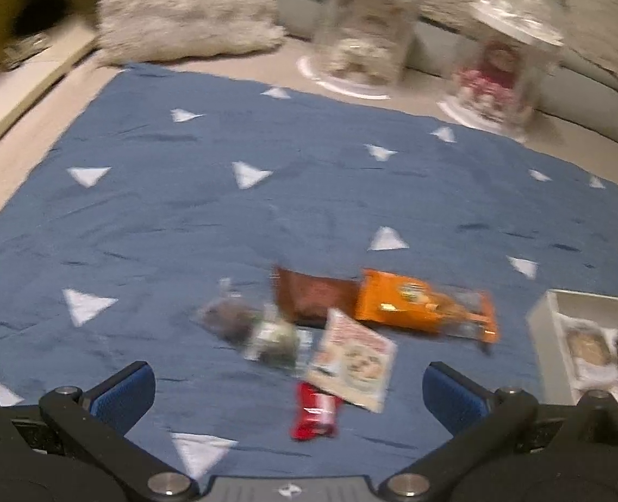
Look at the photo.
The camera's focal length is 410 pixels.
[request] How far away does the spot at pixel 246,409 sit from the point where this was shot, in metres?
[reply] I'd say 0.27 metres.
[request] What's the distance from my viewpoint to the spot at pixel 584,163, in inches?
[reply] 28 inches from the camera.
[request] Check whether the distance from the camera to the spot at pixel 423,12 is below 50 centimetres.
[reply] no
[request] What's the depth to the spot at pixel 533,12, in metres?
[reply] The camera is 0.58 metres from the spot at pixel 533,12.
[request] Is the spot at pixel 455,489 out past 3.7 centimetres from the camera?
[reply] yes
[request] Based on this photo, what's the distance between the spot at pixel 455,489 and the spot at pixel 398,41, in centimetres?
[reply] That's roughly 72 centimetres.
